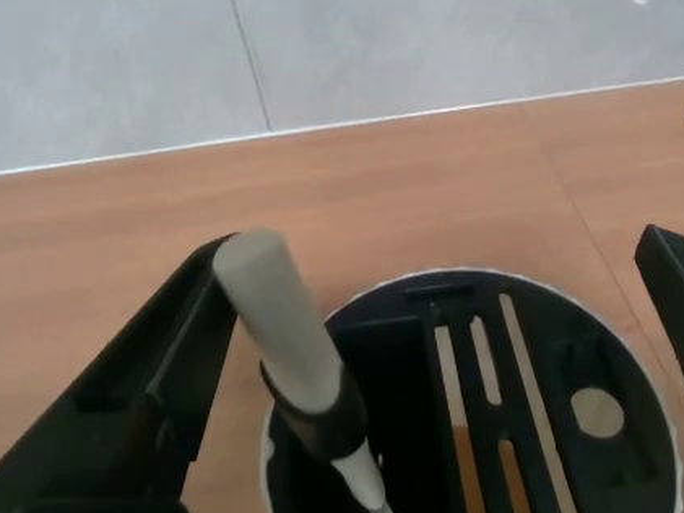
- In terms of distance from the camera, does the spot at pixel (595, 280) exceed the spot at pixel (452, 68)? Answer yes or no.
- No
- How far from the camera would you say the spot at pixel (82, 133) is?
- 65.7 cm
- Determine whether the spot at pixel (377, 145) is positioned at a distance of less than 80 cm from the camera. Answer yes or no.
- Yes
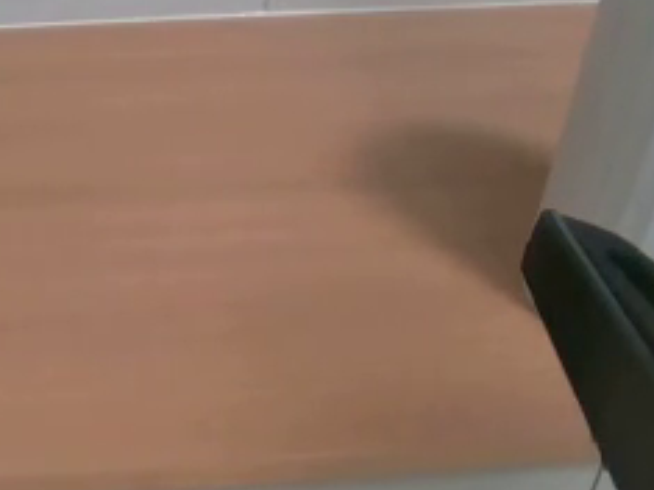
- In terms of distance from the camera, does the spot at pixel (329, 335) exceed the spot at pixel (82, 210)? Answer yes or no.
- No
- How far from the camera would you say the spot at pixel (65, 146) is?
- 63.7 cm
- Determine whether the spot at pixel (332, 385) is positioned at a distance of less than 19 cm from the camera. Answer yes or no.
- No
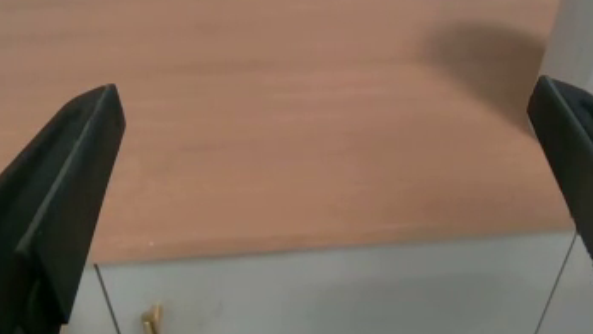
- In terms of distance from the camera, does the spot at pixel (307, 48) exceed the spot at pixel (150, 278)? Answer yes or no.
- Yes
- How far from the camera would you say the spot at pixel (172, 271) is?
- 42.5 cm
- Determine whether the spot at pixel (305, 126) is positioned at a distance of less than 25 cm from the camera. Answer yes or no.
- No
